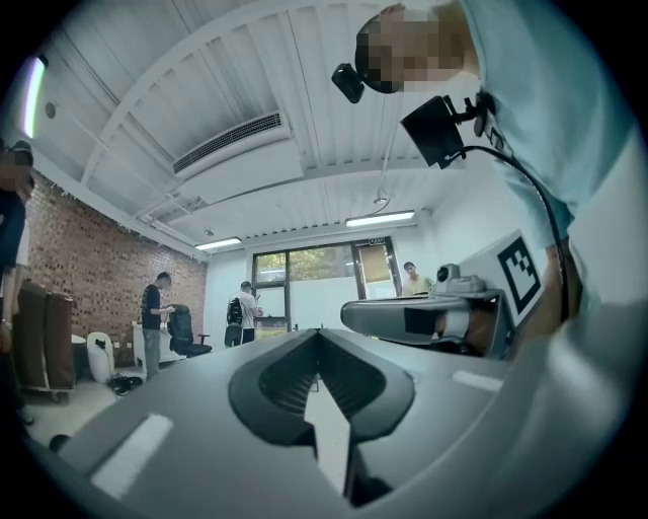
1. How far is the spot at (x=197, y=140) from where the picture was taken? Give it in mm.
It's 1241 mm away.
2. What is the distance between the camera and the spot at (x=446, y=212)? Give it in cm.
Roughly 243.1 cm.
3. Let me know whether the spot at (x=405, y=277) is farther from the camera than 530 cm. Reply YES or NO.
NO
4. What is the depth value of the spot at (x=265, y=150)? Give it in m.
Close to 1.275 m.
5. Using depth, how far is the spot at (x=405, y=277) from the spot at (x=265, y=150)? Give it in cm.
Roughly 334.8 cm in a straight line.
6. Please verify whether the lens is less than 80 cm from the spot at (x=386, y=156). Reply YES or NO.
NO
